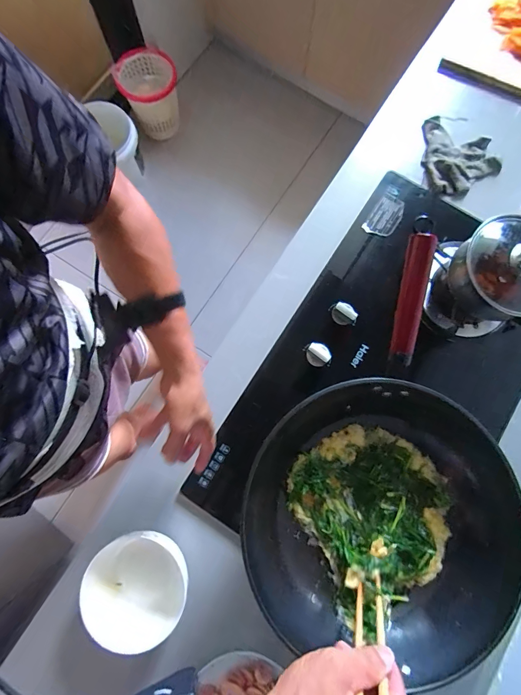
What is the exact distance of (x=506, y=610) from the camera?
408 mm

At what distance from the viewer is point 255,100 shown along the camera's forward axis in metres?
1.677

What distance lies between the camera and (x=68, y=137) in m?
0.279

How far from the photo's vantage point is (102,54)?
1.742 metres

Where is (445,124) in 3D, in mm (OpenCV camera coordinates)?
(389, -470, 712)

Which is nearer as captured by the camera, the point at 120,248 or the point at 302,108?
the point at 120,248

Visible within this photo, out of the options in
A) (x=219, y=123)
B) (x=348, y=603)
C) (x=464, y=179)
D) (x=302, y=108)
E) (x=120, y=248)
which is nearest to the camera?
(x=120, y=248)

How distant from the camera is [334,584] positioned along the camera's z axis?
1.521 ft

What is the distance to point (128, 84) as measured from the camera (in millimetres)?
1250

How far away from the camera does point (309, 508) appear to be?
48.3 cm

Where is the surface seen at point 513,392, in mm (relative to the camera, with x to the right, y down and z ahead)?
(501, 89, 670)

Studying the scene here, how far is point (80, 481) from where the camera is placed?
2.134 ft

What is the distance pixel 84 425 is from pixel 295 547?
0.335 m

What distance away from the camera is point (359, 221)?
2.140 ft

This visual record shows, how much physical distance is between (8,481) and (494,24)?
3.780ft

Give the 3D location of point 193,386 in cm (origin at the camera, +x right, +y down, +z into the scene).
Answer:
(-8.5, 5.0, 43.3)

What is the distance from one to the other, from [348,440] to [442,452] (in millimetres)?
131

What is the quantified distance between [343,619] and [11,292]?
1.726 ft

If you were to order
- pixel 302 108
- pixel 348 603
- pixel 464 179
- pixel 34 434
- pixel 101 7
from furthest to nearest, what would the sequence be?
1. pixel 302 108
2. pixel 101 7
3. pixel 464 179
4. pixel 348 603
5. pixel 34 434

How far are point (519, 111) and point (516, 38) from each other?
149 mm

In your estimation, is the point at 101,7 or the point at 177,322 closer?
the point at 177,322

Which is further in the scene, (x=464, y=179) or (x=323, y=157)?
(x=323, y=157)

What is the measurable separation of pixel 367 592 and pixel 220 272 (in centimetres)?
154.1
